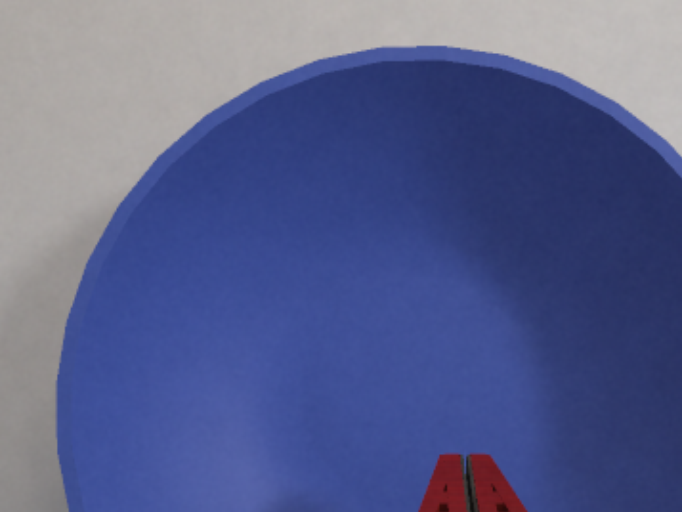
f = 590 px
Q: Could you check if the bowl seen at 396,341 is closer to the camera than 68 millimeters? Answer yes or no.
A: No
Q: In this image, which is closer: the spot at pixel 411,304 or the spot at pixel 18,0?
A: The spot at pixel 411,304
Q: Estimate depth: the spot at pixel 377,197.
A: Approximately 150 millimeters
Q: Camera distance of the spot at pixel 520,39?
A: Approximately 164 millimeters
Q: Does the gap between the lens and the spot at pixel 430,174 exceed 230 millimeters? Answer yes or no.
A: No
Q: In this picture, how far from the camera is the spot at pixel 570,241?
A: Approximately 140 millimeters
Q: In this picture, how far from the camera is the spot at pixel 140,306?
A: Approximately 135 millimeters
Q: I'm wondering how far the bowl seen at 396,341 is from the spot at pixel 430,174.
A: Approximately 43 millimeters
